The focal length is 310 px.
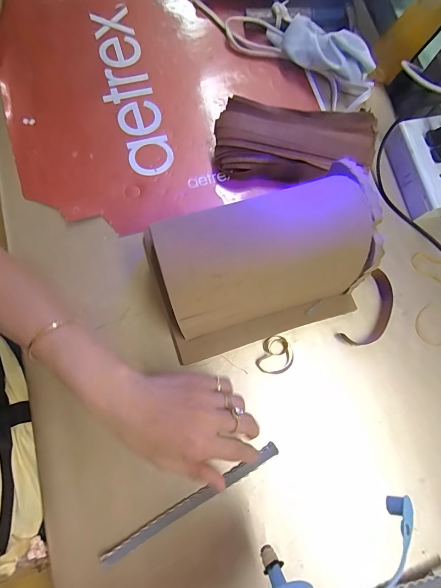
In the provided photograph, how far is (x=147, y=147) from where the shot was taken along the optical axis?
0.40m

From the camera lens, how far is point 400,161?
0.40 meters

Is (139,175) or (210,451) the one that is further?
(139,175)

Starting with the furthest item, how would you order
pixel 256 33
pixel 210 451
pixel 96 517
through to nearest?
pixel 256 33, pixel 96 517, pixel 210 451

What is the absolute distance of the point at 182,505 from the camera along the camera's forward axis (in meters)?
0.30

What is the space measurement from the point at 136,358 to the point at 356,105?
416mm

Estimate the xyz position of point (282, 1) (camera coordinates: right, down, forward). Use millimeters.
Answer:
(86, -408, 433)

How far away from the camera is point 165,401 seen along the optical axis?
26.1 cm

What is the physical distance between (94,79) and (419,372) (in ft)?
1.82

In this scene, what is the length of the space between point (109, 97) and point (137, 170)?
0.364 ft

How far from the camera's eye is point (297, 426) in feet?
1.09

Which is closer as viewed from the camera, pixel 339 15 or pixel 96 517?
pixel 96 517

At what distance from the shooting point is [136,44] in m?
0.43

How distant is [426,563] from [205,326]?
12.78 inches

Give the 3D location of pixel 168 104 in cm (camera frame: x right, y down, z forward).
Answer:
(-7.0, -25.3, 41.4)

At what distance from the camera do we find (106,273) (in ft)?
1.15

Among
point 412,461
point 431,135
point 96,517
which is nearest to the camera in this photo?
point 96,517

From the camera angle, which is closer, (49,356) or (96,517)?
(49,356)

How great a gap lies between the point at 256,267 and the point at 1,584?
1.22 metres

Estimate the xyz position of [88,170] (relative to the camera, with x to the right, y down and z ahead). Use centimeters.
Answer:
(-16.3, -15.3, 38.3)

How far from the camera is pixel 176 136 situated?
40.5cm

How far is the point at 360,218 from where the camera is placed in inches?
10.50

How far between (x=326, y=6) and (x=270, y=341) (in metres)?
0.48
